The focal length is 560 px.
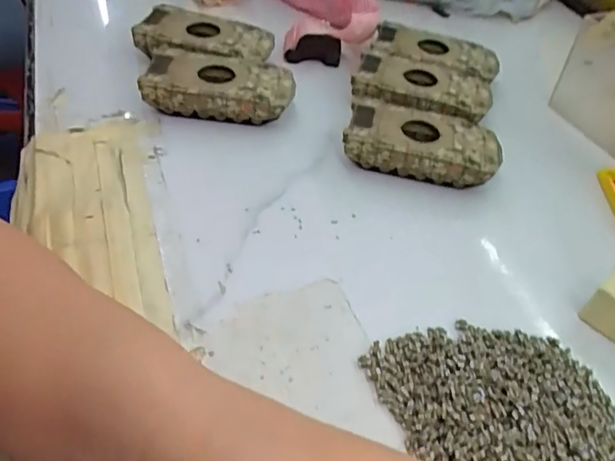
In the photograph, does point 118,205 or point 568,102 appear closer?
point 118,205

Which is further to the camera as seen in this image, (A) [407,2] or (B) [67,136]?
(A) [407,2]

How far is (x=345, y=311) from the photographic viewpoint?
0.28 metres

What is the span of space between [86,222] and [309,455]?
0.677ft

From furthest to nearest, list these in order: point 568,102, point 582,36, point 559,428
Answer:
point 568,102 > point 582,36 > point 559,428

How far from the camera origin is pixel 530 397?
0.25 meters

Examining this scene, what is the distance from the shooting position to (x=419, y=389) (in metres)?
0.25

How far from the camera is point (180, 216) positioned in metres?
0.31

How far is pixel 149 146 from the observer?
354mm

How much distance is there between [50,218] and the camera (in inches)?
11.82

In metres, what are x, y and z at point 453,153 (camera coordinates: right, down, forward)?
(0.089, -0.047, 0.341)

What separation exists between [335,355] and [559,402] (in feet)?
0.34

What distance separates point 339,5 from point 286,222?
0.26m

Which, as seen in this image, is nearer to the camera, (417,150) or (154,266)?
(154,266)

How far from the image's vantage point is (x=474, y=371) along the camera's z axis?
0.25 metres

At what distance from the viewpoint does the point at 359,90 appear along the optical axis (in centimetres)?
38.7

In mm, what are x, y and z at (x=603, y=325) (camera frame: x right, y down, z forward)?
(148, 47, 277)

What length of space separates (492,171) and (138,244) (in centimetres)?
20.9

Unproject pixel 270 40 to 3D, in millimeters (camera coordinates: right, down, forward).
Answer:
(-28, -143, 424)

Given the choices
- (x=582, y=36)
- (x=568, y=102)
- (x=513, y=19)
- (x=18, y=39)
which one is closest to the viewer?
(x=582, y=36)

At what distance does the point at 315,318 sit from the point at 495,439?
3.83 inches

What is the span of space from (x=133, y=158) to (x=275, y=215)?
96mm

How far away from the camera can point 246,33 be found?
16.47 inches
